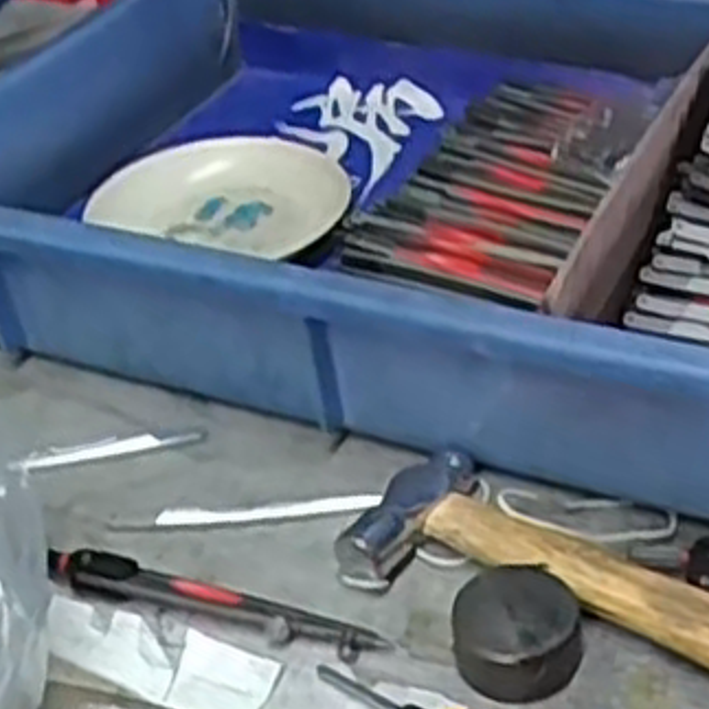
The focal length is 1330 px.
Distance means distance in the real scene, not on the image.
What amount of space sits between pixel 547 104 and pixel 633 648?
324 mm

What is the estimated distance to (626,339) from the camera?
40.1cm

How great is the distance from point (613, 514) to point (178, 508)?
15.4cm

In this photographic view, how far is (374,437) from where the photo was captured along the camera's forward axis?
0.49 meters

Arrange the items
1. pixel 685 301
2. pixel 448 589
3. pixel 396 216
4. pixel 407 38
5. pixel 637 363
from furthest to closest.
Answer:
pixel 407 38
pixel 396 216
pixel 685 301
pixel 448 589
pixel 637 363

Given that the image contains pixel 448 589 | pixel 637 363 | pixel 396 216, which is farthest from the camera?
pixel 396 216

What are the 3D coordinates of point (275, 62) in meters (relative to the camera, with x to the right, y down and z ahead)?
(-0.044, -0.164, 0.744)

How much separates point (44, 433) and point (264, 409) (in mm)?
86

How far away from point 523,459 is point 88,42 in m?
0.32

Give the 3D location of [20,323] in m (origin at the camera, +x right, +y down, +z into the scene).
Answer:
(-0.135, -0.013, 0.547)

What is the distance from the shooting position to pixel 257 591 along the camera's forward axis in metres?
0.45

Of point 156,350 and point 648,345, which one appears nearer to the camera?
point 648,345

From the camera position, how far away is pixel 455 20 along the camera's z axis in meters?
0.69

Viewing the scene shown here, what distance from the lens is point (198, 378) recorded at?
0.52 metres

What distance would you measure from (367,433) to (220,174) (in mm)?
210

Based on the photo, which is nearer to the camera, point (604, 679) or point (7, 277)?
point (604, 679)

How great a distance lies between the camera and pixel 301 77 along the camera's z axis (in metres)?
0.74

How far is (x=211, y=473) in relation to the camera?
498 millimetres

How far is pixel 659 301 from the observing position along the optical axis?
524 mm

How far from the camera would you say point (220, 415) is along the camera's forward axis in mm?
525

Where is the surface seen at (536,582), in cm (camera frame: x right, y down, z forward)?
(5.7, 7.1, 41.3)

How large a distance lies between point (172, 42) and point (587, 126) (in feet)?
0.80
